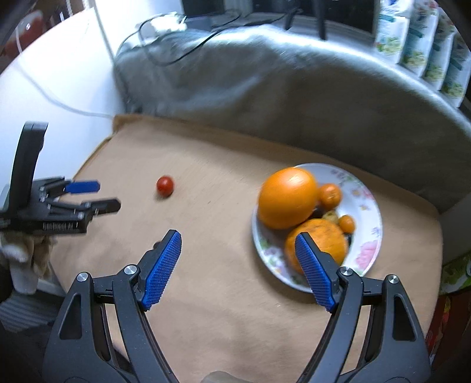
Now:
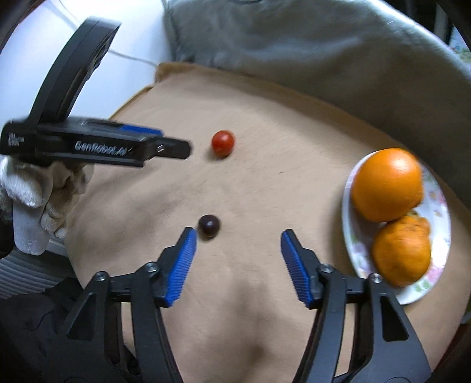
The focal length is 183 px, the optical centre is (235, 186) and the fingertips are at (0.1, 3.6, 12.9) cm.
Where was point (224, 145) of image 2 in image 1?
[165, 187]
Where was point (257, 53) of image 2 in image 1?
[185, 103]
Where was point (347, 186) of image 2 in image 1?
[255, 205]
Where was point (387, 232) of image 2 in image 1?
[290, 236]
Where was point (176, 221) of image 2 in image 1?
[139, 249]
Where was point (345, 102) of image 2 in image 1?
[260, 132]
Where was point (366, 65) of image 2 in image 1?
[268, 98]
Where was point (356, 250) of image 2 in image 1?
[268, 253]
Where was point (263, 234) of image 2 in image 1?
[199, 251]
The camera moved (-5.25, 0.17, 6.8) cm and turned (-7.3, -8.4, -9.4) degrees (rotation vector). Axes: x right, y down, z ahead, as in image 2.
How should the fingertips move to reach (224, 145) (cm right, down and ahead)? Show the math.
Same point in image 1: (165, 187)
Lens distortion: too large to triangulate
Depth ≈ 21.3 cm
Right of the camera = (x − centre x) × depth ÷ focal length = (224 − 235) × 21.3 ÷ 183 = -1.3 cm
Down from the camera = (y − centre y) × depth ÷ focal length = (145 − 186) × 21.3 ÷ 183 = -4.8 cm
Offset = (right, down, depth) − fingertips = (-1.3, -4.8, 21.3) − (0.1, 3.6, 12.9) = (-1.4, -8.4, 8.4) cm
Between the fingers? no
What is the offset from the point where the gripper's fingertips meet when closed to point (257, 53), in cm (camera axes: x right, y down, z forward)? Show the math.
Same point in image 1: (185, 103)
Lens distortion: too large to triangulate
Depth ≈ 21.9 cm
Right of the camera ≈ 3.3 cm
Down from the camera ≈ -20.0 cm
Offset = (right, down, depth) − fingertips = (3.3, -20.0, 21.9) − (0.1, 3.6, 12.9) = (3.2, -23.6, 9.0) cm
Between the fingers? no
